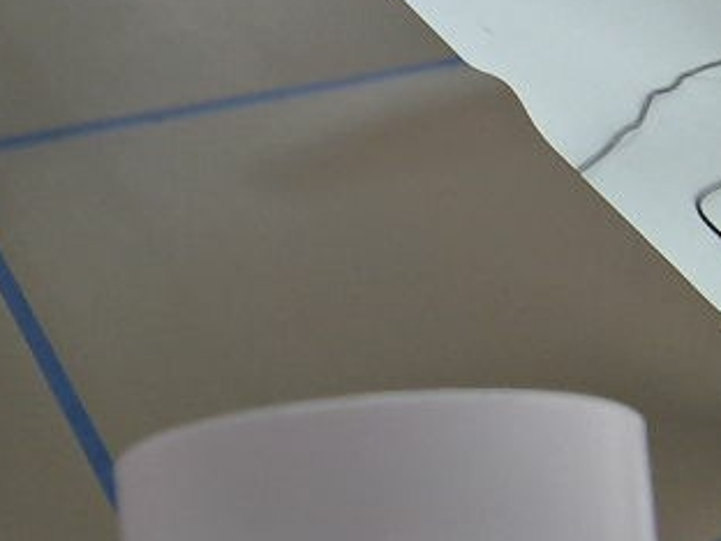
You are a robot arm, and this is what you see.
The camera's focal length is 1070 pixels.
Between point column 17, row 61 and point column 266, row 396, the more distant from the lens is point column 17, row 61.
Point column 391, row 472 lies at roughly 11.7cm from the camera.
Measured in 3D, the distance from point column 192, row 17 to point column 391, row 472 is 69.0cm.
Between point column 239, row 42 and point column 634, row 378, the one that comes first in depth is point column 634, row 378.
In camera coordinates, point column 192, row 17 has a depth of 76.4cm.
Going straight from point column 239, row 42 to point column 634, row 378 covers 35.6cm.
